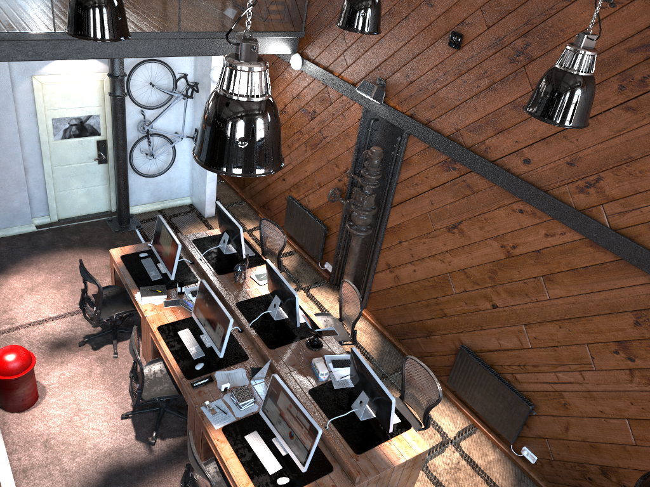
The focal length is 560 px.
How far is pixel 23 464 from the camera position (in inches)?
207

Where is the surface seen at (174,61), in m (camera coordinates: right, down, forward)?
(-2.20, -2.66, 8.23)

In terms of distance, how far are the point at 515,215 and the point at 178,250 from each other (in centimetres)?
365

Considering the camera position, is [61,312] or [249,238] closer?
[61,312]

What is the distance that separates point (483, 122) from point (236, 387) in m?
3.57

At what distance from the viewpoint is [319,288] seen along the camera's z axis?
8.22 m

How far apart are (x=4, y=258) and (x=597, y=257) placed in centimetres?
731

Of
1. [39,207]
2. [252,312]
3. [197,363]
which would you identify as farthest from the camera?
[39,207]

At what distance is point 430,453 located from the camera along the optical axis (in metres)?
6.08

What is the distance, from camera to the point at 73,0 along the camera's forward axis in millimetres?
3885

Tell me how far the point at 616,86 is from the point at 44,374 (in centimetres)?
625

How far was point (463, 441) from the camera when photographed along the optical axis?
20.6ft

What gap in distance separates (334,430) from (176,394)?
160cm

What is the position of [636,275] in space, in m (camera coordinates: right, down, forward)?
(2.58, 0.27, 4.67)

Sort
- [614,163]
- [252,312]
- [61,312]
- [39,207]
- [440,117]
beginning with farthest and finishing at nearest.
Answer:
1. [39,207]
2. [61,312]
3. [252,312]
4. [440,117]
5. [614,163]

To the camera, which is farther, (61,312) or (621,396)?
(61,312)

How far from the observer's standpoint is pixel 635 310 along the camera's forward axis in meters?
4.75

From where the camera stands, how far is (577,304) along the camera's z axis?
5166 mm

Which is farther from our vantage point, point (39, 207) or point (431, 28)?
point (39, 207)

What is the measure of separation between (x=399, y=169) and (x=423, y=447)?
314 cm

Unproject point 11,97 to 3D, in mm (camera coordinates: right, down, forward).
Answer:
(-4030, -1870, 7228)

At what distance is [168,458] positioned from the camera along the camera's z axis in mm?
5539

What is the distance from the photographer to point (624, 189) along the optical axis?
181 inches
